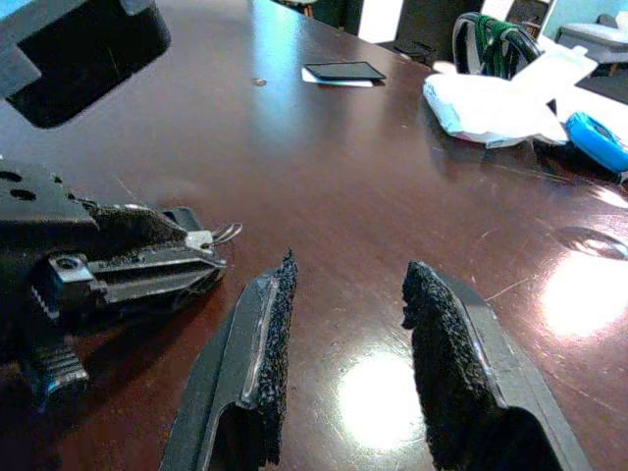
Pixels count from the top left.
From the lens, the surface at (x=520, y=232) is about 25.9 centimeters away.
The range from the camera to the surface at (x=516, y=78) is 39.7 centimeters.
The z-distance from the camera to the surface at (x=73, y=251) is 12.3 centimeters.
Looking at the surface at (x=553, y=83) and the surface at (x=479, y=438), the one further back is the surface at (x=553, y=83).
